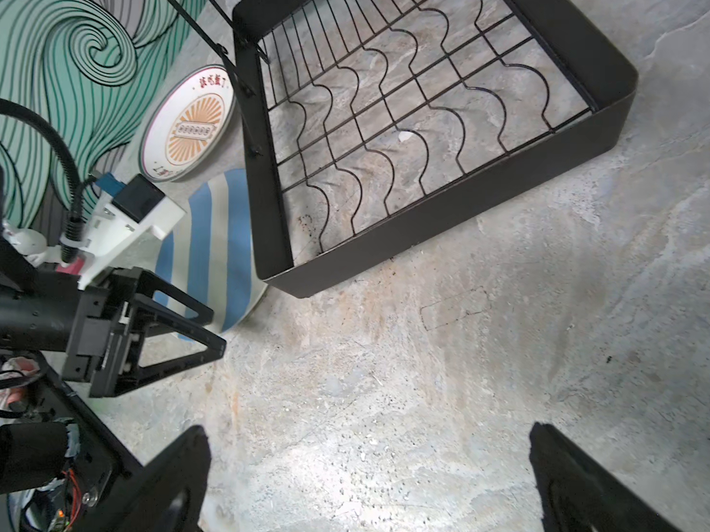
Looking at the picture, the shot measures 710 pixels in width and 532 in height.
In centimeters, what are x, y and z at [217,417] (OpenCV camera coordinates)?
(-13.4, 14.0, 33.0)

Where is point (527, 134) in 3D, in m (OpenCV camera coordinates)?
(0.139, -0.099, 0.252)

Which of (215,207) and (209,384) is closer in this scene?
(209,384)

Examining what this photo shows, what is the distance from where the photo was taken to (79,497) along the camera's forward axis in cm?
36.3

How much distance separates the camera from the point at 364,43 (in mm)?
365

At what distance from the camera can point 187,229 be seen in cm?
44.3

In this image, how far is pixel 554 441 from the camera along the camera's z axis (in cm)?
7.4

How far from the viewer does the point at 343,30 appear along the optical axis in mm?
394

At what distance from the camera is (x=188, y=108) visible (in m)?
0.538

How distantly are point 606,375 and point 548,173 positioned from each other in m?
0.132

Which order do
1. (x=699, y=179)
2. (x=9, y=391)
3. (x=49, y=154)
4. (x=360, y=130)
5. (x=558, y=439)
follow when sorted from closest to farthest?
(x=558, y=439) < (x=699, y=179) < (x=360, y=130) < (x=9, y=391) < (x=49, y=154)

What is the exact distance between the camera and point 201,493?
0.316ft

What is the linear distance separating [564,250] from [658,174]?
0.080m

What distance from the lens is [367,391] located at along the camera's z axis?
0.884 ft

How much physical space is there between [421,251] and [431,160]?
0.253 ft

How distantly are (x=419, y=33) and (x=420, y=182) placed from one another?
6.57 inches

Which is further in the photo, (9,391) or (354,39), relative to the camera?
(9,391)

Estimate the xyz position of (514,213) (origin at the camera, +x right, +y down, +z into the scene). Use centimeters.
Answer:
(13.0, -4.0, 25.7)

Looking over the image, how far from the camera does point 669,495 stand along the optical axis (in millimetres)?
174

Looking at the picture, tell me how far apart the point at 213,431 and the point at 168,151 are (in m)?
0.411

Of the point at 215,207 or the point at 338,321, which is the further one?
the point at 215,207

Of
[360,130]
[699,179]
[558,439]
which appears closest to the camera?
[558,439]

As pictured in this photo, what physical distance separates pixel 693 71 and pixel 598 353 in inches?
8.39
